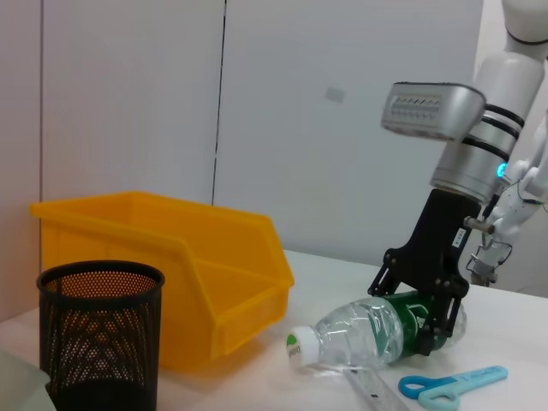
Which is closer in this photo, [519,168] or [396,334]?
[396,334]

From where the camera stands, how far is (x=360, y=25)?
809 mm

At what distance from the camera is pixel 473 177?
494mm

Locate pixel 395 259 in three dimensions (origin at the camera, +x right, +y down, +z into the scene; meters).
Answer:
(0.127, 0.052, 0.525)

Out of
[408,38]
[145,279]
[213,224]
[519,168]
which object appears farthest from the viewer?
[519,168]

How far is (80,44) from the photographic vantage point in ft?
1.829

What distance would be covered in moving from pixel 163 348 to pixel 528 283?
6.976 ft

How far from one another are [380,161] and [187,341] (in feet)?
1.691

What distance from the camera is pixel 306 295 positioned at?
656 mm

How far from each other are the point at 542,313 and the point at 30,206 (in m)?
0.610

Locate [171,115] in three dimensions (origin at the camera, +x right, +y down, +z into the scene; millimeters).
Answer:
(-139, -133, 751)

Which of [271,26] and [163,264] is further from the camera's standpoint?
[271,26]

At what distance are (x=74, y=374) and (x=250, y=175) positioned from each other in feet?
1.951

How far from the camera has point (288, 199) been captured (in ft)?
2.897

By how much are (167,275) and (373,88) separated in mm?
529

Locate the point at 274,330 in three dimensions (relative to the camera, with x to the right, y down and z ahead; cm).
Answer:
(0.6, 12.7, 54.2)

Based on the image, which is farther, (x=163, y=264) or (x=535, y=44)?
(x=535, y=44)

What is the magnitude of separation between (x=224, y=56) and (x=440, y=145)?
14.77 inches

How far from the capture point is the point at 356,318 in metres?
0.459

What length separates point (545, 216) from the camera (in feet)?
7.031

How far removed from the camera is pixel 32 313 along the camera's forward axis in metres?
0.540

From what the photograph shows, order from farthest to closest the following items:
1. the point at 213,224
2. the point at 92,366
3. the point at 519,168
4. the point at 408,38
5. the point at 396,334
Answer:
1. the point at 519,168
2. the point at 408,38
3. the point at 213,224
4. the point at 396,334
5. the point at 92,366

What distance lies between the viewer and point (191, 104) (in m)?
0.802
